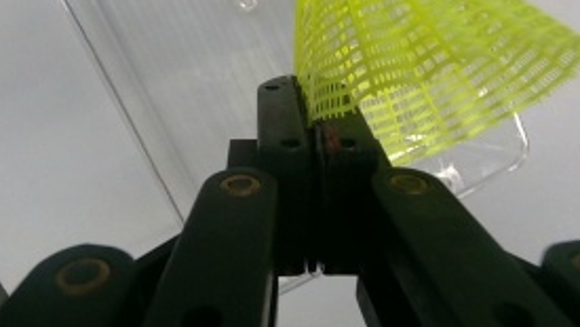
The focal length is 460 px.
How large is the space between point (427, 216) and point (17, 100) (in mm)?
237

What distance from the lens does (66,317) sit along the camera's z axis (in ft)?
0.175

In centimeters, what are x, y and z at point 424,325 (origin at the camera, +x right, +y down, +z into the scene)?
(1.8, 2.2, 6.3)

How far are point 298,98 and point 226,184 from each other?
0.039 meters

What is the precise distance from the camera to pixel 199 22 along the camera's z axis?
0.246 metres

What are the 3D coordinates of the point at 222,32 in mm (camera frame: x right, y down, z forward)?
(-38, -73, 249)

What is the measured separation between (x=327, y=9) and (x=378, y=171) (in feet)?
0.122

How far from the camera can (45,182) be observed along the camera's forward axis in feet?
0.806

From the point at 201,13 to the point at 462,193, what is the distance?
0.194m

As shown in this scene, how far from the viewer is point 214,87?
254mm

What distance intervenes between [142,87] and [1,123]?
7.7 cm

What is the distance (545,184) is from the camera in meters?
0.305

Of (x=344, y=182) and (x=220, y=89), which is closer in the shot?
(x=344, y=182)

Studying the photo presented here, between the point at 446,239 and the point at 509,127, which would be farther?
the point at 509,127

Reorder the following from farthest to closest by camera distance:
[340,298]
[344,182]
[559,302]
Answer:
1. [340,298]
2. [344,182]
3. [559,302]

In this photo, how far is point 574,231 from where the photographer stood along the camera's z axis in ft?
1.033

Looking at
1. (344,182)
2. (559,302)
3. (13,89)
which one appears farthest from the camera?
(13,89)

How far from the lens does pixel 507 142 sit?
11.61 inches

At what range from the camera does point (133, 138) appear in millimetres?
250

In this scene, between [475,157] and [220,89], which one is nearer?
[220,89]

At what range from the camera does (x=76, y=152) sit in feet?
0.807

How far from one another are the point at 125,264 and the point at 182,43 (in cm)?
20.4

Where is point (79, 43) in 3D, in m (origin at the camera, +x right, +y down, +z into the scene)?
(-0.113, -0.064, 0.237)
